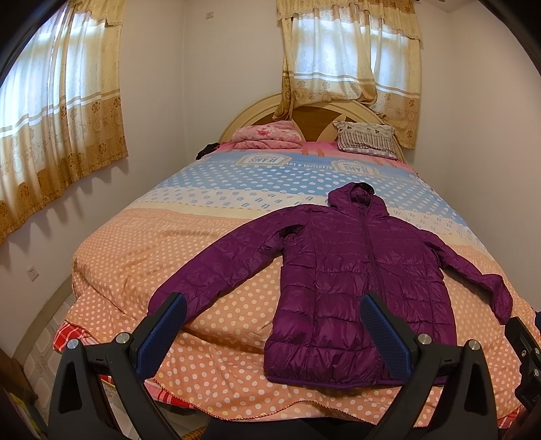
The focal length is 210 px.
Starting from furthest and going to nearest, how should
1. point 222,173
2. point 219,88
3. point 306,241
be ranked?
point 219,88 → point 222,173 → point 306,241

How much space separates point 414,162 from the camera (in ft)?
5.613

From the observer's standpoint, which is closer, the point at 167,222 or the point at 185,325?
the point at 185,325

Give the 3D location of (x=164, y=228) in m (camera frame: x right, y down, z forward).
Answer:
(-0.340, -0.012, 0.597)

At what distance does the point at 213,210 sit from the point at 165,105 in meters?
1.769

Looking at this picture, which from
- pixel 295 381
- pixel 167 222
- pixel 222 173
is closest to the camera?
pixel 295 381

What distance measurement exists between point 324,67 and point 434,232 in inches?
67.58

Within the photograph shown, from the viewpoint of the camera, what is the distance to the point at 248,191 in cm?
83.1

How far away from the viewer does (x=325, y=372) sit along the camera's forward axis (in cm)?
26.6

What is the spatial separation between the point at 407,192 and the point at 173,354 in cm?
114.7

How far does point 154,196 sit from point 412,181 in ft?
4.672

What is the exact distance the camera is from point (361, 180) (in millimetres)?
975

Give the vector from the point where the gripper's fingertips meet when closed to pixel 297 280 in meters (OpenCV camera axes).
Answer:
(0.047, 0.057, 0.263)

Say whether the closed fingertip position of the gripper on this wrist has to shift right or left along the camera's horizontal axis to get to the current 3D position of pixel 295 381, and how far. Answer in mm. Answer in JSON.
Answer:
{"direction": "right", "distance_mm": 36}

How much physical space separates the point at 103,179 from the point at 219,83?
1485 mm

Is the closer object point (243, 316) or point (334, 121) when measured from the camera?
point (243, 316)

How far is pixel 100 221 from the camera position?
4.079 ft

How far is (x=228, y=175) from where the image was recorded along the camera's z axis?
1016 millimetres

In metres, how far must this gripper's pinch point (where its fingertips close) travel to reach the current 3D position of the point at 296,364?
0.223

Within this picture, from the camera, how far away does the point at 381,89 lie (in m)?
1.448

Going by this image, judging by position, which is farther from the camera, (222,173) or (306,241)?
(222,173)

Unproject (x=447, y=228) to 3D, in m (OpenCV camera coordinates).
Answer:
(0.697, -0.018, 0.612)

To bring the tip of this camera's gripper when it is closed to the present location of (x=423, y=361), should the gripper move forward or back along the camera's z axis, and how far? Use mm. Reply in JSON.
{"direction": "back", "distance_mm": 82}

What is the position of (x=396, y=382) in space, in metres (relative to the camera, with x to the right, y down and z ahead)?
(0.213, 0.258, 0.240)

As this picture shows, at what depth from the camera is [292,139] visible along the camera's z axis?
5.057 feet

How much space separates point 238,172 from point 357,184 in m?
0.603

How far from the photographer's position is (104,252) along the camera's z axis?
483 millimetres
